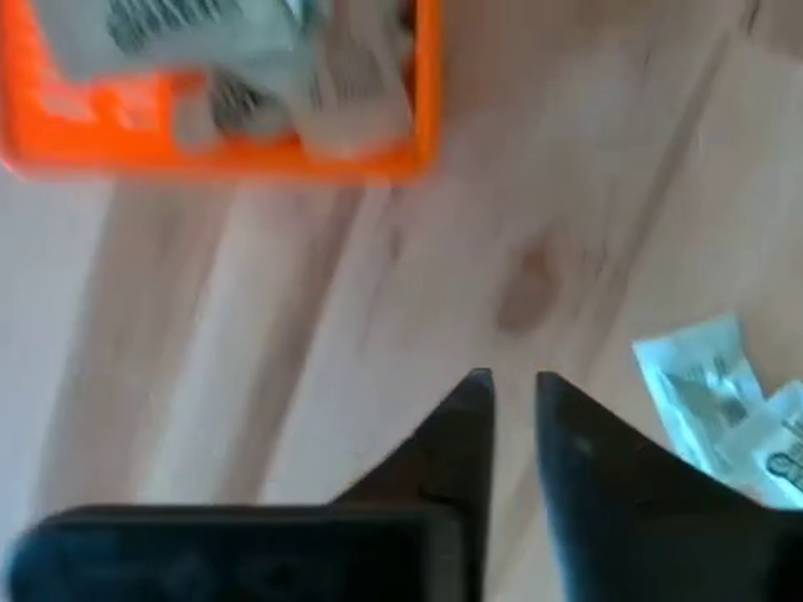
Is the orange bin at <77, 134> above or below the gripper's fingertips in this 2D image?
above
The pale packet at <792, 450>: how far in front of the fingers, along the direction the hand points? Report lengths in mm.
about 61 mm
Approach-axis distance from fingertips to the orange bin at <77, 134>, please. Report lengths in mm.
about 59 mm
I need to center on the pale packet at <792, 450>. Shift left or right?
right
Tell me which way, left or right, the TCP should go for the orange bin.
left
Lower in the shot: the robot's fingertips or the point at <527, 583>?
the point at <527, 583>
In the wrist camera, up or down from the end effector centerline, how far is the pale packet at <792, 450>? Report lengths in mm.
54 mm down
